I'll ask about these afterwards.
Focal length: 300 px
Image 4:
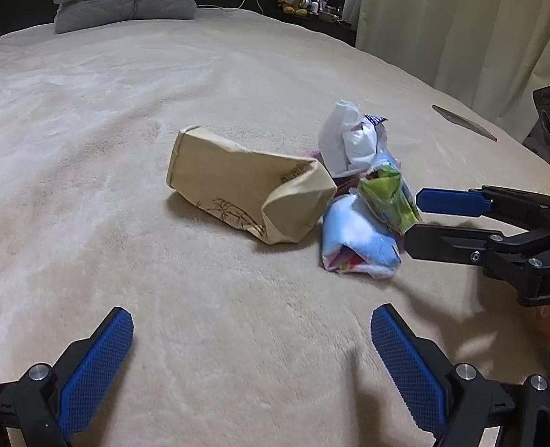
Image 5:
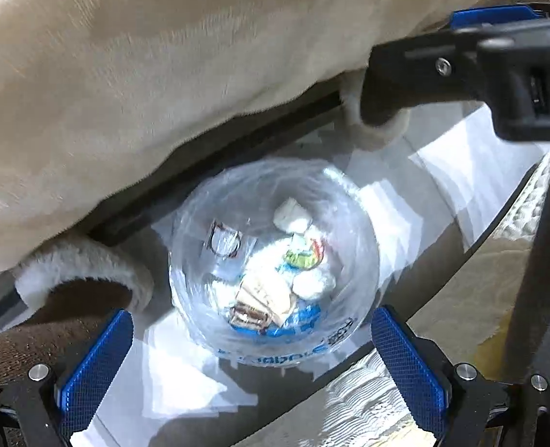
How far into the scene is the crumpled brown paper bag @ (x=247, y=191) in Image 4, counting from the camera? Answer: 6.3 inches.
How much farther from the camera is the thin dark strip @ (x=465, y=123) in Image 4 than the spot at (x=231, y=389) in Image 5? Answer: 4.1 inches.
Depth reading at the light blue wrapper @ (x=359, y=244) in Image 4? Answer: 6.2 inches.
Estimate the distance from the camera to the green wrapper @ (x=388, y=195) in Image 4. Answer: 6.1 inches.
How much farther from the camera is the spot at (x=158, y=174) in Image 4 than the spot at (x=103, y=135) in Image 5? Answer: 2.6 inches.
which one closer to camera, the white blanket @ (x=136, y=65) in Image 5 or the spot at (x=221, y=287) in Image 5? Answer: The white blanket @ (x=136, y=65) in Image 5.
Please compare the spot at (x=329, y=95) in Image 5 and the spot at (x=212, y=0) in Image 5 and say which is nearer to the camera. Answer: The spot at (x=212, y=0) in Image 5.
